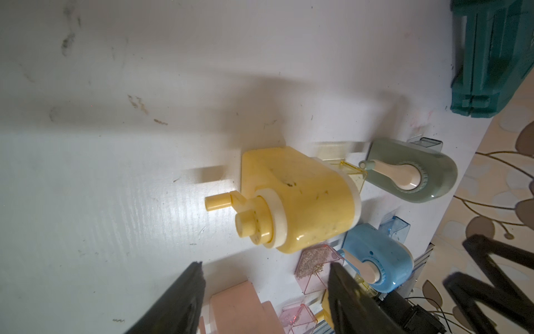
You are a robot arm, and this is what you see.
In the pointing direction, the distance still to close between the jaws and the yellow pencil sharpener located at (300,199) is 1 in.
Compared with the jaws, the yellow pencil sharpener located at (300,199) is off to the right.
